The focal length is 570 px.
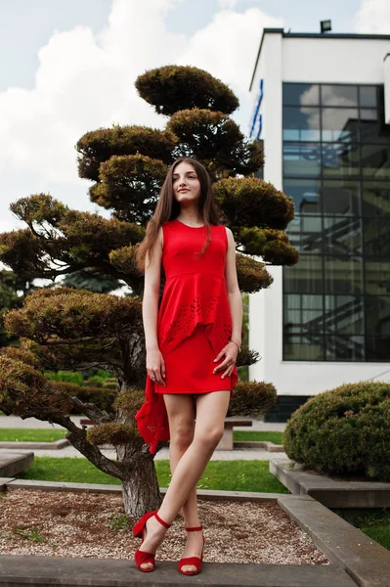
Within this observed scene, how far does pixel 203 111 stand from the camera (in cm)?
486

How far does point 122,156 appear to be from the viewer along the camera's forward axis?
4480 mm

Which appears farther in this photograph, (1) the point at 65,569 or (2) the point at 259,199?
(2) the point at 259,199

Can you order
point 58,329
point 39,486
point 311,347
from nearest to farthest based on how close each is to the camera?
point 58,329 < point 39,486 < point 311,347

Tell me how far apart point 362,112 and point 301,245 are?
4.78m

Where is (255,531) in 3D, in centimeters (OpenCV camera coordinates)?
(42, 167, 401)

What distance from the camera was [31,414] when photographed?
146 inches

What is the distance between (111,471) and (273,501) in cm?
158

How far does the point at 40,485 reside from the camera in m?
5.09

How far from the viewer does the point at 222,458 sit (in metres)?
9.48

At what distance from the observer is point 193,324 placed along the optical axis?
2822 millimetres

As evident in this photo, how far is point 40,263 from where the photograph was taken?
4.63 metres

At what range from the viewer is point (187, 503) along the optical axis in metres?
2.90

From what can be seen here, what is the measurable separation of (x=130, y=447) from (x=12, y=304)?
2003cm

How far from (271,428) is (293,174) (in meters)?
8.09

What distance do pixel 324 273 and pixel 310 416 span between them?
12.7 m

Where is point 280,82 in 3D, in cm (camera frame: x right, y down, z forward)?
(274, -678, 1845)

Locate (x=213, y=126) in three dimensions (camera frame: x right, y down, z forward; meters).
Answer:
(0.16, -1.45, 4.99)

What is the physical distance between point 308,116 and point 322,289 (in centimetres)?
561

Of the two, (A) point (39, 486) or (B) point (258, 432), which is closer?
(A) point (39, 486)

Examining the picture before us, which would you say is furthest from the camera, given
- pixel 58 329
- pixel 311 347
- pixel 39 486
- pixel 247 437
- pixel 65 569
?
pixel 311 347

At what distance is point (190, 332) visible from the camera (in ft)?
9.24

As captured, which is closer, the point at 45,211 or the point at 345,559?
the point at 345,559
